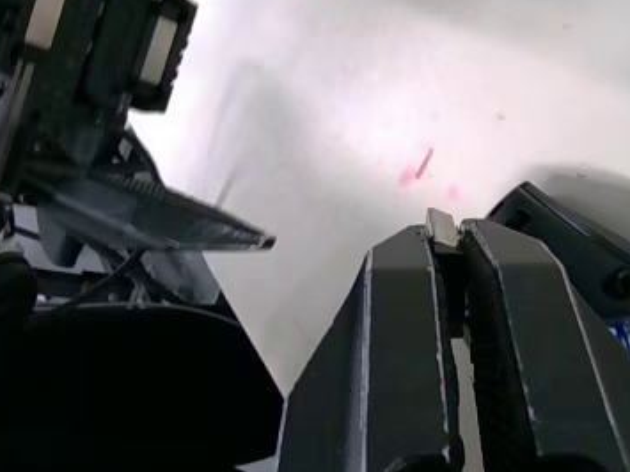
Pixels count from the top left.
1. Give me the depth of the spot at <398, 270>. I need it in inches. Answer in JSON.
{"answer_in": 3.1}
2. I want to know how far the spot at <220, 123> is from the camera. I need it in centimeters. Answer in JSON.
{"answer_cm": 43.7}
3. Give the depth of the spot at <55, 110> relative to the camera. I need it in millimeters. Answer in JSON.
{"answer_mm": 183}
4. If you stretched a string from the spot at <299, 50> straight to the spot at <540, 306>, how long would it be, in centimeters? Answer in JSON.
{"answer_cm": 32.5}
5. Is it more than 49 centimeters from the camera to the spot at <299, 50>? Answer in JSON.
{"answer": false}
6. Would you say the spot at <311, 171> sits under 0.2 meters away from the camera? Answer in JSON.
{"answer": false}
